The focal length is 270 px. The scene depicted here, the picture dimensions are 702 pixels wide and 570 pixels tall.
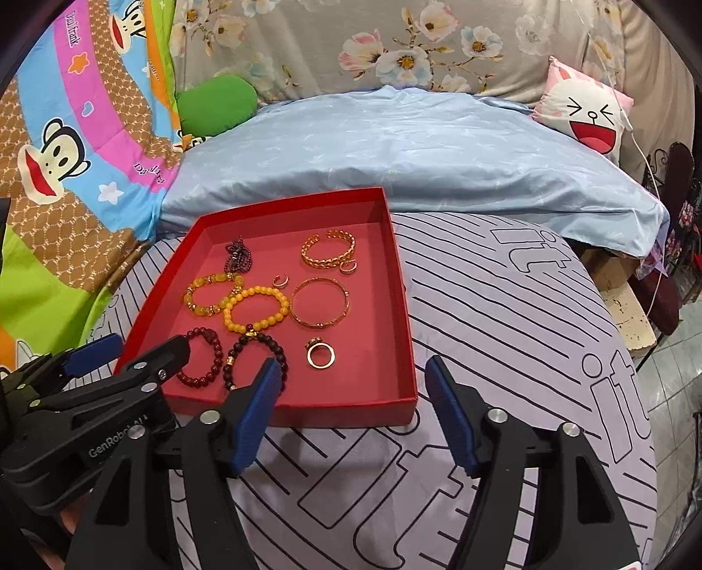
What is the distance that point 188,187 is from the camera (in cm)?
43.1

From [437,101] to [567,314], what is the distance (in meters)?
0.859

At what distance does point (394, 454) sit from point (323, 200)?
26.5 centimetres

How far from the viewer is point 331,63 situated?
2.553ft

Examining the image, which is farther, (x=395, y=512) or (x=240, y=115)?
(x=240, y=115)

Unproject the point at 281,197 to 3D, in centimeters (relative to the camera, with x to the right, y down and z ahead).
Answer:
(-11.4, -15.8, 41.2)

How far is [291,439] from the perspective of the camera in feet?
0.547

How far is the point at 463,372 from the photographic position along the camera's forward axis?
0.185 meters

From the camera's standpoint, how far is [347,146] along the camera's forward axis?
44.7 centimetres

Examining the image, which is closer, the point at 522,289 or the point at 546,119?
the point at 522,289

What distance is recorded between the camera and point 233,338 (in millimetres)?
231

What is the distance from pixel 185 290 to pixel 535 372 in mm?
359

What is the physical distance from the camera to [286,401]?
0.187 m

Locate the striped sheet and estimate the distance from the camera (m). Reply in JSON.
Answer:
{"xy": [526, 350], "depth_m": 0.186}

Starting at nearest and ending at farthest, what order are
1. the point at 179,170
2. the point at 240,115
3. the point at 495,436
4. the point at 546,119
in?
the point at 495,436 → the point at 179,170 → the point at 546,119 → the point at 240,115

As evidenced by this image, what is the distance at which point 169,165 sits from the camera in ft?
1.684

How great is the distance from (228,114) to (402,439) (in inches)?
43.81

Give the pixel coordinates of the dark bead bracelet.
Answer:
[259,346]

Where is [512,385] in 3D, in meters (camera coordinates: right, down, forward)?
(0.120, 0.067, 0.170)
